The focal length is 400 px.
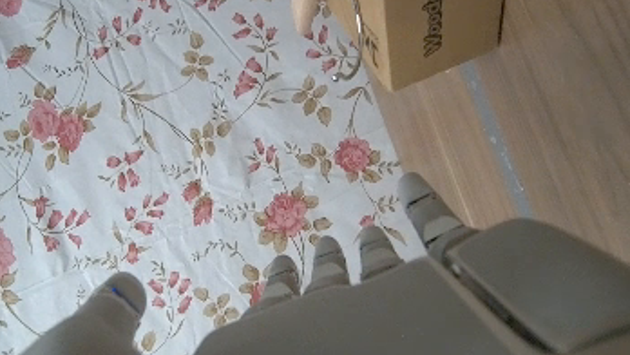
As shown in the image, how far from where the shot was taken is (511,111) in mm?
265

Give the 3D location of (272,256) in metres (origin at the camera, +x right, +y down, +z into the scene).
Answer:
(-0.061, 0.100, 0.548)

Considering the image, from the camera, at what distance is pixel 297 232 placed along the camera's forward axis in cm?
55.2

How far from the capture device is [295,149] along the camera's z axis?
56.6cm

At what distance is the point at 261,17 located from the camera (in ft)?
1.937

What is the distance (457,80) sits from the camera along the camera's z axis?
31.8 cm

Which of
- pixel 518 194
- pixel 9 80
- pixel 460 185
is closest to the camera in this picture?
pixel 518 194

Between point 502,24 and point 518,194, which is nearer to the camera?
point 502,24

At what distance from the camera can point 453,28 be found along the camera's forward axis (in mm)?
233

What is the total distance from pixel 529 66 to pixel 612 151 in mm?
59

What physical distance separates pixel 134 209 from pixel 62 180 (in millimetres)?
123

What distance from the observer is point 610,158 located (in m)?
0.202

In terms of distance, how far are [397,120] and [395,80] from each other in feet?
0.873

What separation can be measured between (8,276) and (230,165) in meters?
0.363

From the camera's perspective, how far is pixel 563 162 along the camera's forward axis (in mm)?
233

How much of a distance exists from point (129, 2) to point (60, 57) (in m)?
0.133

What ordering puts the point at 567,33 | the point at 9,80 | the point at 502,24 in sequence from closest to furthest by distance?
1. the point at 567,33
2. the point at 502,24
3. the point at 9,80

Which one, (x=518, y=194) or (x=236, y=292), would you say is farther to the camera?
(x=236, y=292)

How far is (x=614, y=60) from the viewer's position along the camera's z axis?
182mm

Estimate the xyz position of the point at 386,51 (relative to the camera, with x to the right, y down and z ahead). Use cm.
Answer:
(3.8, -6.4, 23.3)

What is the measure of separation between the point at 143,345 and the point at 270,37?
1.446ft

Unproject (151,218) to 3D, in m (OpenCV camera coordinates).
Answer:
(-0.238, 0.054, 0.554)
